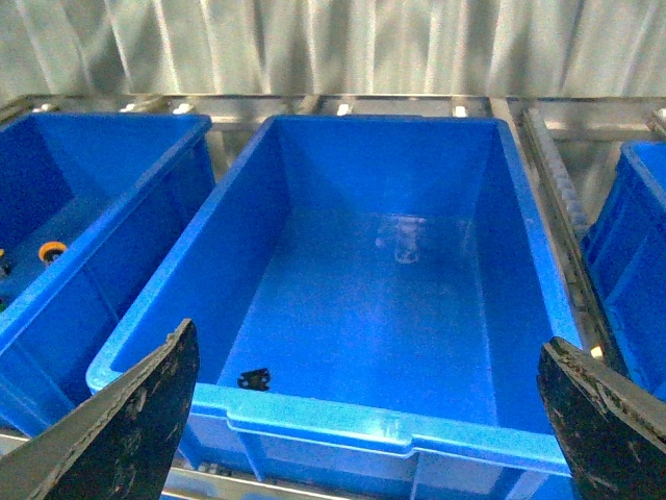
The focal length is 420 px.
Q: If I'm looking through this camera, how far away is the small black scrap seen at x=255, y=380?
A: Roughly 48.3 cm from the viewpoint.
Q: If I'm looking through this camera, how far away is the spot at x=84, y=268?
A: Roughly 42.4 cm from the viewpoint.
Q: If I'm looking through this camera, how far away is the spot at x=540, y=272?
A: Roughly 36.6 cm from the viewpoint.
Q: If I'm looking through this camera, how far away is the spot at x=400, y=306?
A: Roughly 57.1 cm from the viewpoint.
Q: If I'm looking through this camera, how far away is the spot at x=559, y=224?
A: Roughly 62.8 cm from the viewpoint.
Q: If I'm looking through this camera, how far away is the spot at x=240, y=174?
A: Roughly 54.8 cm from the viewpoint.
